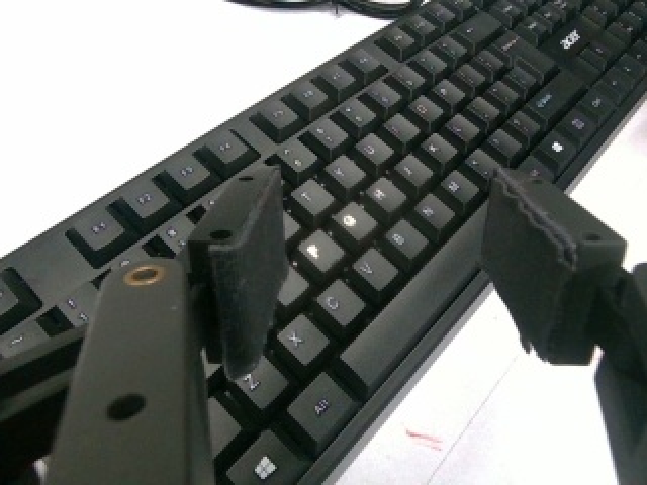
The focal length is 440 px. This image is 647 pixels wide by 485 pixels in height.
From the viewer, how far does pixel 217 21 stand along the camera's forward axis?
25.6 centimetres

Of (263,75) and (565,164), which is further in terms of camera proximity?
(263,75)

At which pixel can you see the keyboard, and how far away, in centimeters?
(413, 142), 19.7 centimeters

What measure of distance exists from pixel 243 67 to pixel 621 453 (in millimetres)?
233

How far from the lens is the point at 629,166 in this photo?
0.230 meters

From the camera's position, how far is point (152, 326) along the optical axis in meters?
0.068

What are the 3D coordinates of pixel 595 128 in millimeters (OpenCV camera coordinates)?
(141, -59, 216)

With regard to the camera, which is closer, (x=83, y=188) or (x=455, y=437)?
(x=455, y=437)

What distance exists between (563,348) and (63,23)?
280 mm

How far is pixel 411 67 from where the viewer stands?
0.223m

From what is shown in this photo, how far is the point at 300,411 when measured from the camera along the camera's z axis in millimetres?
138

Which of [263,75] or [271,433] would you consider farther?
[263,75]

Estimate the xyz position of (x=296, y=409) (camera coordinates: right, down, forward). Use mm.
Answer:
(-8, 52, 138)

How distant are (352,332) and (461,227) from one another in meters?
0.064

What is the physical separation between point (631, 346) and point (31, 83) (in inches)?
10.20

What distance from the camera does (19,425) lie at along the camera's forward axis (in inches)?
2.65

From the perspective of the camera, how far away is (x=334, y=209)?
0.579 feet

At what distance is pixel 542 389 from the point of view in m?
0.166
